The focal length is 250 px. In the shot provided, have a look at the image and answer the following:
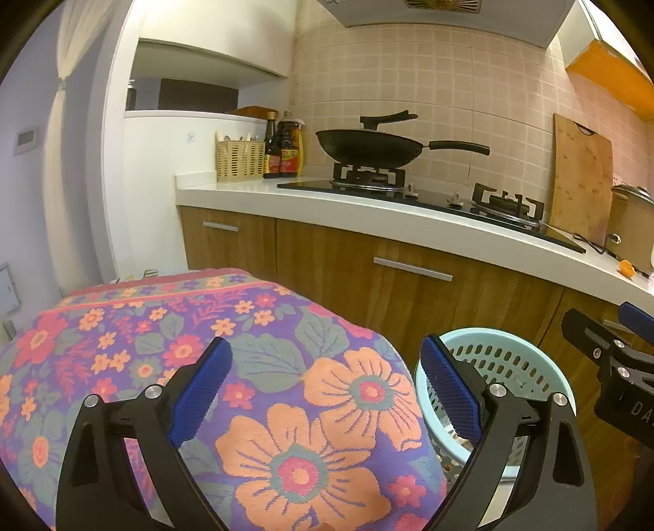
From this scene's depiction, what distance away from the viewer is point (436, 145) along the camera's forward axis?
1.870ft

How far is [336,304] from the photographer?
20.99 inches

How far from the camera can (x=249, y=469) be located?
0.13m

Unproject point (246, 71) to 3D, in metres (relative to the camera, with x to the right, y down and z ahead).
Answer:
(-0.352, -0.877, 0.806)

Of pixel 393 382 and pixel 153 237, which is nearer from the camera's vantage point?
pixel 393 382

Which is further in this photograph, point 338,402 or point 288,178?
point 288,178

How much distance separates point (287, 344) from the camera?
24.9 centimetres

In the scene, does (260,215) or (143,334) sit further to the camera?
(260,215)

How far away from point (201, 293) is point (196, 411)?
0.28m

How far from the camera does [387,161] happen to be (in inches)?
24.57

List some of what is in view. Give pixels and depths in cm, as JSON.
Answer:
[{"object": "floral cloth", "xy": [286, 368], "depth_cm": 22.0}]

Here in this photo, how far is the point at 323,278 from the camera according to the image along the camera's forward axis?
0.53 metres

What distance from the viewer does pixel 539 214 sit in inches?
19.61

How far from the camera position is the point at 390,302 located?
47.2 centimetres

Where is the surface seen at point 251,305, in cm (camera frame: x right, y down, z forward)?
(-9.6, 4.4, 30.9)

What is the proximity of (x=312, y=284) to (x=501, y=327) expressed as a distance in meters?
0.40

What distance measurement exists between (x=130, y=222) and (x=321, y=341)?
64.7cm

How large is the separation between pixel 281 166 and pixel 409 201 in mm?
642
